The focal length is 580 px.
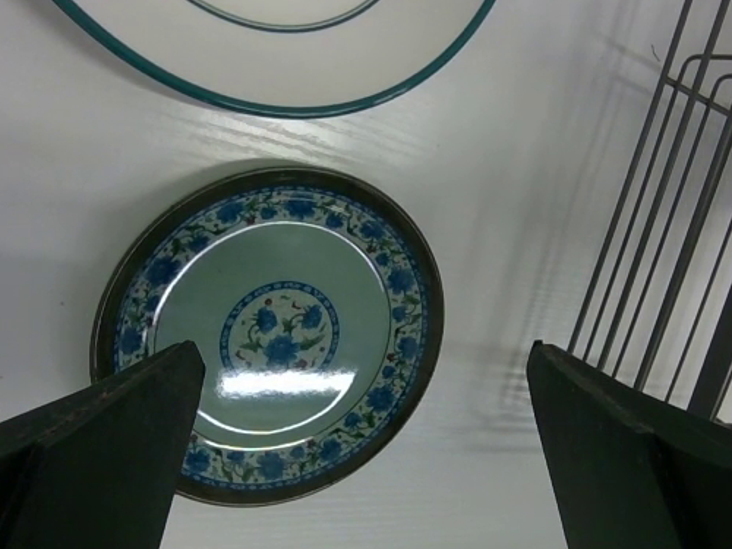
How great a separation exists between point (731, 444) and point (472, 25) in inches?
8.01

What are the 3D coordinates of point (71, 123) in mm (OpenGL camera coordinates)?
(-101, 52, -200)

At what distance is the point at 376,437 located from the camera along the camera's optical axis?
277 mm

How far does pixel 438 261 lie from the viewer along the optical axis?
280 mm

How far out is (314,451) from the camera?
0.883 feet

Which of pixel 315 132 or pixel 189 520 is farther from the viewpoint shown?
pixel 189 520

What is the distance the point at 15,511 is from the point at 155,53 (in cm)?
16.6

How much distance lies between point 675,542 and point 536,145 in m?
0.242

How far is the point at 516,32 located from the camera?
0.868 feet

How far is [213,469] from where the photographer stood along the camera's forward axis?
0.815ft

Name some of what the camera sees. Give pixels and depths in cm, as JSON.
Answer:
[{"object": "teal patterned plate", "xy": [265, 328], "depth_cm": 24.8}]

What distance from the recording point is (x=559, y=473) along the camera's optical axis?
12.0 cm

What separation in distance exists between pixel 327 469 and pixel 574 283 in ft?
0.562

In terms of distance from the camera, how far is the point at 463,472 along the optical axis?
0.325 metres

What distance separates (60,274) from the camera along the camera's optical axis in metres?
0.211

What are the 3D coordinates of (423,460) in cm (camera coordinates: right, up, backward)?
(3.2, -10.2, -31.0)

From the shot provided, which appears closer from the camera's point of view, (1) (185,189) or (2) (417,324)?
(1) (185,189)

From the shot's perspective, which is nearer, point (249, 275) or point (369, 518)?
point (249, 275)
